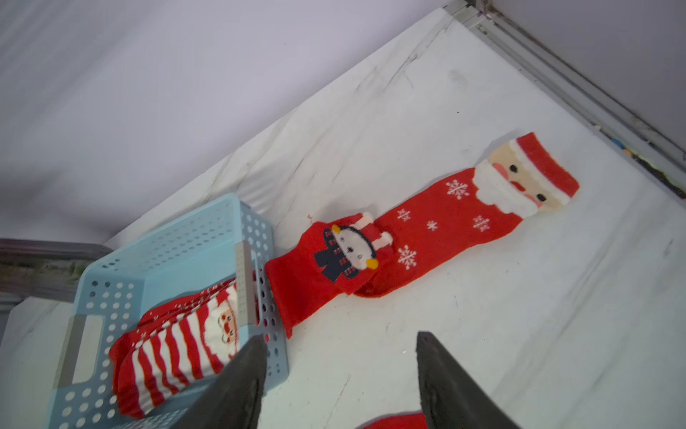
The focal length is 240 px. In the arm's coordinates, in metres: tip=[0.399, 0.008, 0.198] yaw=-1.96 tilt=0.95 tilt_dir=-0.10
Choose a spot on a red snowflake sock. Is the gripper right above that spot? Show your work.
Red snowflake sock: at (470, 209)
Spot straight below the gripper: (405, 337)
Offset right in the image ≈ 0.082 m
Offset up in the image ≈ 0.118 m
Image right, in the arm's axes = (cos(yaw), sin(yaw)) = (cos(-1.96), sin(-1.96)) = (-0.379, -0.925)
Image up, in the arm's axes = (-sin(yaw), cos(yaw)) = (0.925, -0.379)
Move = offset right × image right + offset up × image up = 0.082 × (-0.379, -0.925) + 0.118 × (0.925, -0.379) = (0.078, -0.121) m
Goal = tip + move = (0.399, 0.008) + (0.078, -0.121) = (0.477, -0.113) m
Length of the move = √(0.078² + (-0.121)²) = 0.144 m
Lined up (within 0.02 m)? 0.144 ≥ 0.02, so no
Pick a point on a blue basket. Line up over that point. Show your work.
Blue basket: at (184, 256)
Spot straight below the gripper: (405, 337)
Offset right in the image ≈ -0.341 m
Offset up in the image ≈ 0.104 m
Image right, in the arm's axes = (cos(yaw), sin(yaw)) = (cos(-1.96), sin(-1.96)) = (-0.379, -0.925)
Image up, in the arm's axes = (-sin(yaw), cos(yaw)) = (0.925, -0.379)
Move = offset right × image right + offset up × image up = -0.341 × (-0.379, -0.925) + 0.104 × (0.925, -0.379) = (0.225, 0.276) m
Goal = tip + move = (0.399, 0.008) + (0.225, 0.276) = (0.624, 0.284) m
Length of the move = √(0.225² + 0.276²) = 0.356 m
Lined up before moving (within 0.02 m)? 0.356 ≥ 0.02, so no
